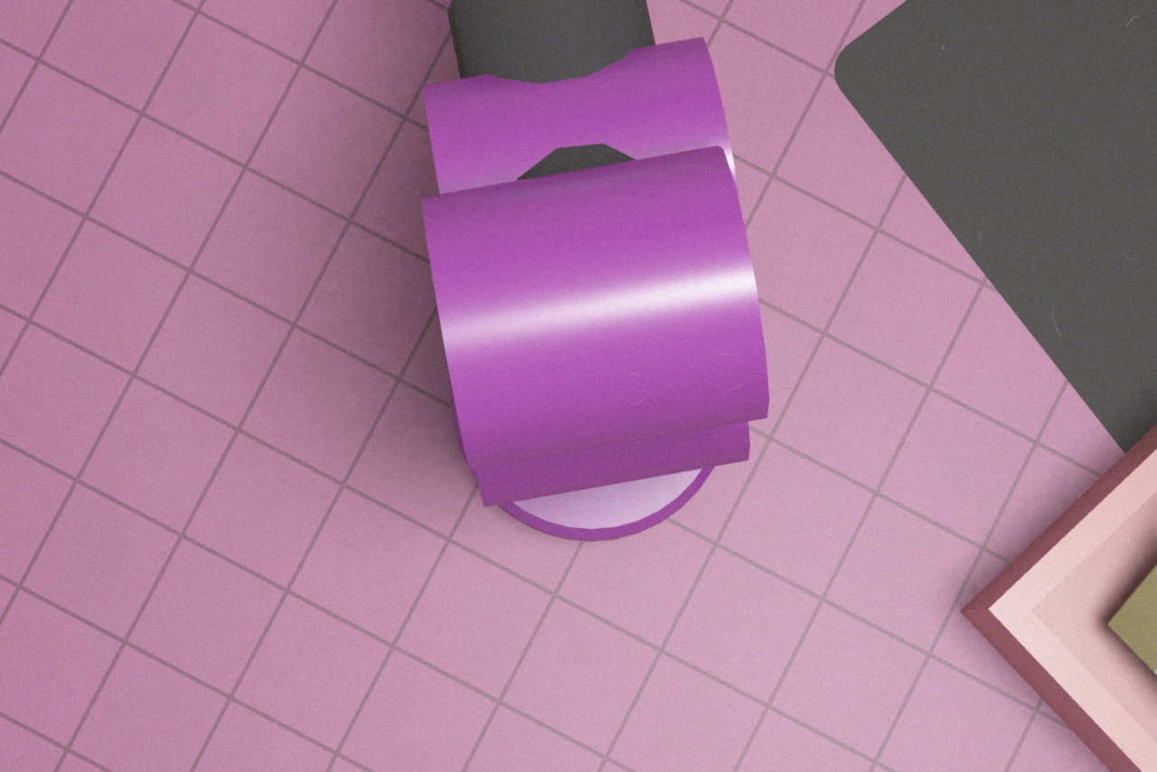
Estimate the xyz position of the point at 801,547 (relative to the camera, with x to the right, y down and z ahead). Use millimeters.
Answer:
(92, 67, 1074)

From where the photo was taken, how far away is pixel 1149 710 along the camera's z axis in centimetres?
106.4

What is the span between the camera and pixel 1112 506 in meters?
1.00

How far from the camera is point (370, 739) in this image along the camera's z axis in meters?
1.07

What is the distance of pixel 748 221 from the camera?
108.7 cm

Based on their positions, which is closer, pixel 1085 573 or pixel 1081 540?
pixel 1081 540

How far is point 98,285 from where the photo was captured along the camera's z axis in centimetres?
108.4

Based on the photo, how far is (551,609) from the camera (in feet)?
3.51

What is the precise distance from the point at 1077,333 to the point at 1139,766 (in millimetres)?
191

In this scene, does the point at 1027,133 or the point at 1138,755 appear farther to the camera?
the point at 1027,133

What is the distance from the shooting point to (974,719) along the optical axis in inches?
42.02

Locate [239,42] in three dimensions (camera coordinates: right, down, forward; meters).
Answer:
(-0.143, -0.145, 1.094)

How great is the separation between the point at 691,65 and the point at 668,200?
7.9 cm

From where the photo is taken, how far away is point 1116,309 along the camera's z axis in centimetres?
108.4

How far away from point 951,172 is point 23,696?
443mm

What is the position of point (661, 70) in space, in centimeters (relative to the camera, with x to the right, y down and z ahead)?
(2.7, -10.2, 84.0)

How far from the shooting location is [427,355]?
1.08 meters

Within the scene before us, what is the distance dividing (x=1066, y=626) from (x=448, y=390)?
0.896ft

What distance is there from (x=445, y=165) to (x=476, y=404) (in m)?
0.09

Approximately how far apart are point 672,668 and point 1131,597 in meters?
0.19
